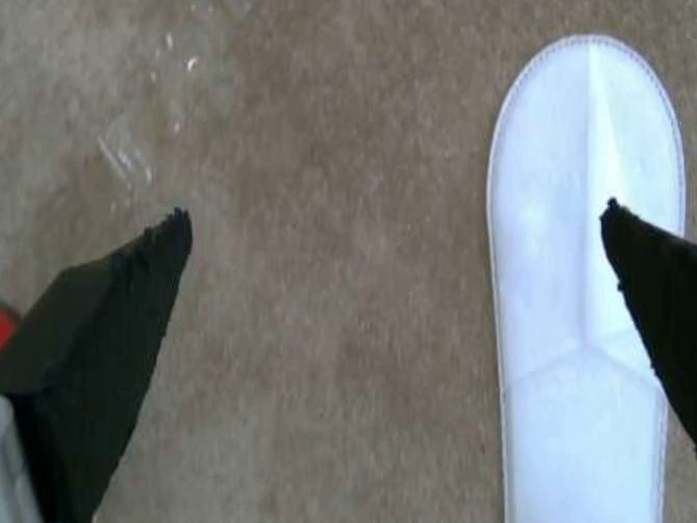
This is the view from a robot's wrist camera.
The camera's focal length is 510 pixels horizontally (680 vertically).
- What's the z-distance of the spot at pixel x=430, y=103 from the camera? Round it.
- about 33 centimeters
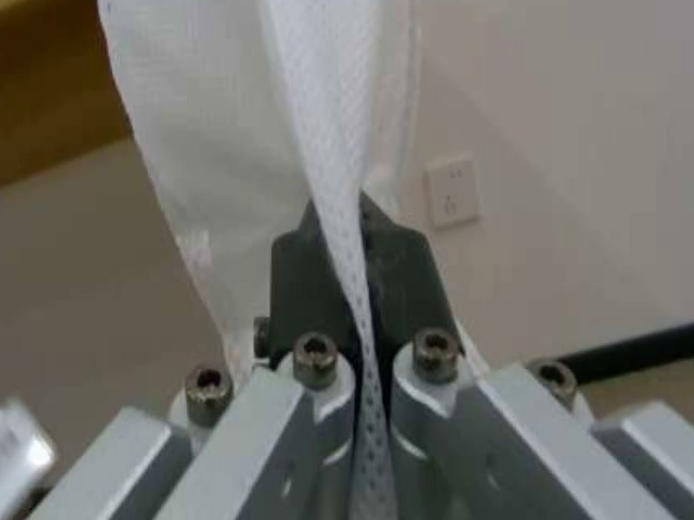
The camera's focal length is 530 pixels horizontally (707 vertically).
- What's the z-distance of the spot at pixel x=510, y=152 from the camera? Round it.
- about 96 centimeters
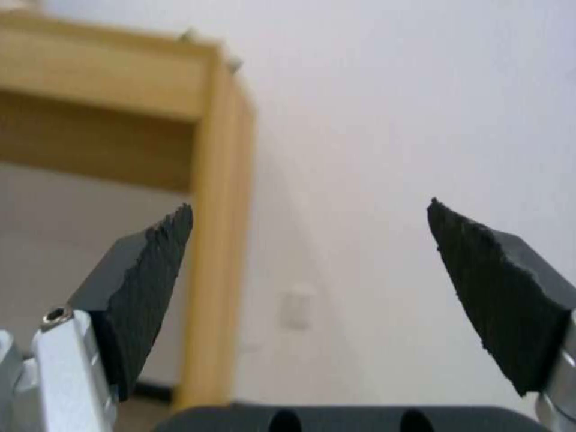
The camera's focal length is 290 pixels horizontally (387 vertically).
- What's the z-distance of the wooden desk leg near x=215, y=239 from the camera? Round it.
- about 54 centimeters
